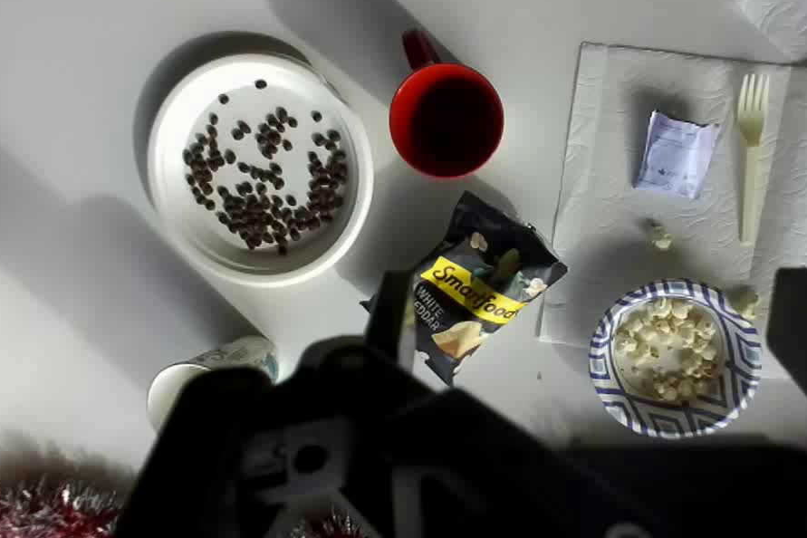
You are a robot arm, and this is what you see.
**Question:** Compared to the blue-patterned dish at (700, 417), which way vertically is the snack bag at (490, 267) in the image, down or up?
**Answer:** Up.

**Question:** With the blue-patterned dish at (700, 417) as the goal, is the required motion of the snack bag at (490, 267) to the left or to the right in the image?
**Answer:** Right.

**Question:** Is the blue-patterned dish at (700, 417) narrow enough to go between the gripper's fingers at their full opening of 28 centimeters?
**Answer:** Yes.

